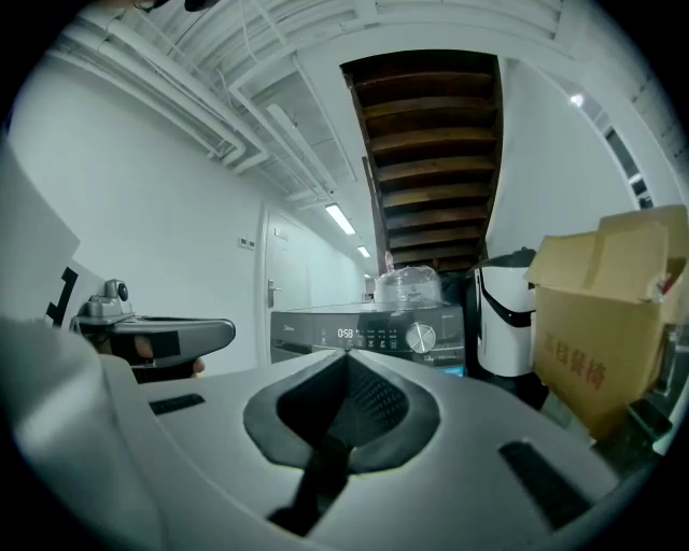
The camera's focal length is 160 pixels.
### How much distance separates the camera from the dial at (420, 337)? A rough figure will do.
320mm

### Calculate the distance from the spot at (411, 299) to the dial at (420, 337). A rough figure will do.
864mm

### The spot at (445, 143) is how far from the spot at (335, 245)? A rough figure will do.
3147mm

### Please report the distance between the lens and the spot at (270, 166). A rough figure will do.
1700mm

